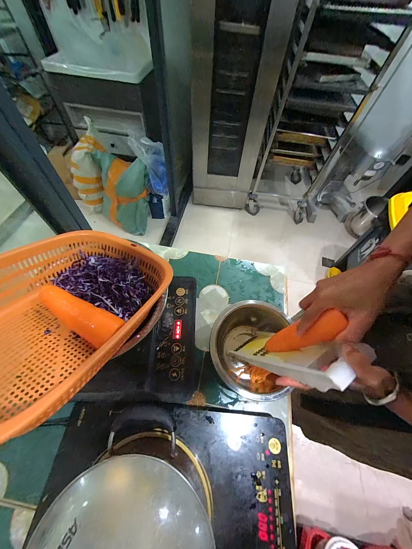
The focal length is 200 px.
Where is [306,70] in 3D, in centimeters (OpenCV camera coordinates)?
(51.2, -103.6, 99.8)

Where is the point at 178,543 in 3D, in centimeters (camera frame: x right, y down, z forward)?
(-3.1, 30.2, 22.0)

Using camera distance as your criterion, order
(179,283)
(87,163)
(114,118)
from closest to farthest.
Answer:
(179,283) < (87,163) < (114,118)

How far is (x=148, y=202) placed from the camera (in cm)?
157.2

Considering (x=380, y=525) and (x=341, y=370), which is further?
(x=380, y=525)

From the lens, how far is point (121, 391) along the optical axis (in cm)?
38.3

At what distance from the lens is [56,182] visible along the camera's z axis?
457mm

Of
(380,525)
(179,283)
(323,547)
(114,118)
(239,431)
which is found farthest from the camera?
(114,118)

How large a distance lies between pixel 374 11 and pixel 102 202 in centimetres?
187.0

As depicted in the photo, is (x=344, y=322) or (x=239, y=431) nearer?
(x=344, y=322)

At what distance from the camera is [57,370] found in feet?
0.90

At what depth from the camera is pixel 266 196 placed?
1.92m

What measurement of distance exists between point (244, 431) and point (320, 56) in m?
1.56

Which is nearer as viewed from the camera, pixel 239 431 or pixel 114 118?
pixel 239 431

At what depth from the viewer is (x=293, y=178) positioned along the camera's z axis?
2.09m

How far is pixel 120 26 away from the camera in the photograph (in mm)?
1717

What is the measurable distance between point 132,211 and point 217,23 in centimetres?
108.2

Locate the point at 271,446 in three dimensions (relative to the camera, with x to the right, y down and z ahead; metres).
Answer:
(0.122, 0.320, 0.364)

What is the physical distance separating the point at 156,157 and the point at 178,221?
542mm

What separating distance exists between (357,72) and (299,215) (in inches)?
33.85

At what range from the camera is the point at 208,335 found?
49.9cm

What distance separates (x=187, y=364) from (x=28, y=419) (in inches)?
10.77

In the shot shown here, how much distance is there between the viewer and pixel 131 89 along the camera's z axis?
1403mm
